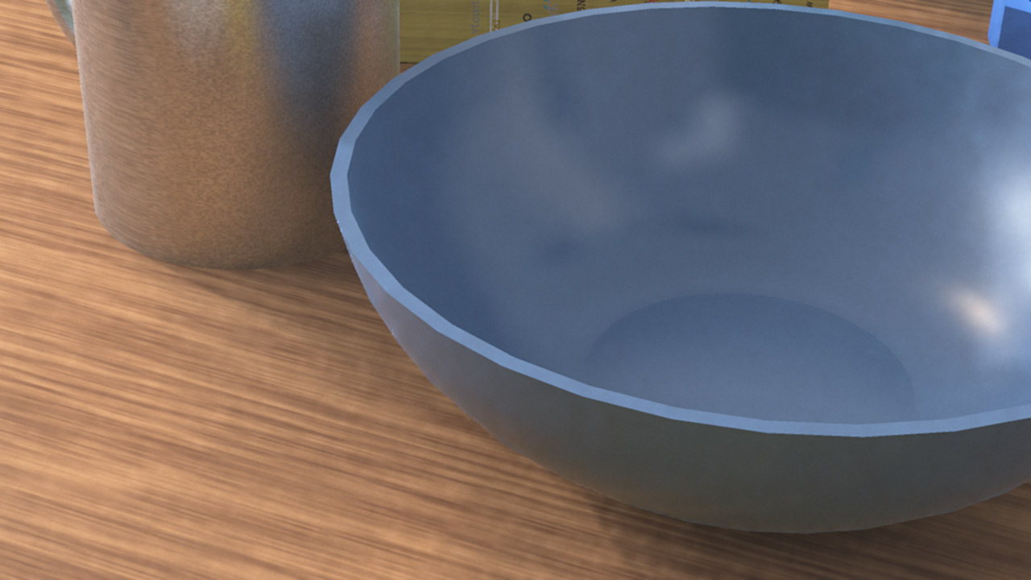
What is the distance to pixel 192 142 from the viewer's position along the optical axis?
37.4 centimetres

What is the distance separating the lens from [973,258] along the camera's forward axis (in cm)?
37.1

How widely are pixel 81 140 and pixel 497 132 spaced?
11.8 centimetres

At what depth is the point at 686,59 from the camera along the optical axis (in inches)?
15.55

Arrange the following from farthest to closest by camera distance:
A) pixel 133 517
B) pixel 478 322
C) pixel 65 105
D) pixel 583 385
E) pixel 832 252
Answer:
pixel 65 105
pixel 832 252
pixel 478 322
pixel 133 517
pixel 583 385

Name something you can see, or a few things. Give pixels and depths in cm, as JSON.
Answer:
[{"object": "bowl", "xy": [714, 255], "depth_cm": 38.8}]

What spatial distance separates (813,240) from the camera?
388 mm

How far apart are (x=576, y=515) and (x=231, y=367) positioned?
0.080 meters

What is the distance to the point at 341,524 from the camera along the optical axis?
0.318 m

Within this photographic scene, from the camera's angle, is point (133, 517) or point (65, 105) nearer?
point (133, 517)

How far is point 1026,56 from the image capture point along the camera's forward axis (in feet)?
1.583

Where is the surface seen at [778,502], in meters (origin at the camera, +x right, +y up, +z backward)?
(0.040, -0.032, -0.276)

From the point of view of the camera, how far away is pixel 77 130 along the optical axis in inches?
17.45

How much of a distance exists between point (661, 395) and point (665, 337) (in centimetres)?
2.0

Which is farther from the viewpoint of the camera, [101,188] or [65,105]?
[65,105]

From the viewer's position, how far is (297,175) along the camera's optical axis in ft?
1.251

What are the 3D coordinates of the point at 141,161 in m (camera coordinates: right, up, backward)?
(-0.079, 0.027, -0.381)
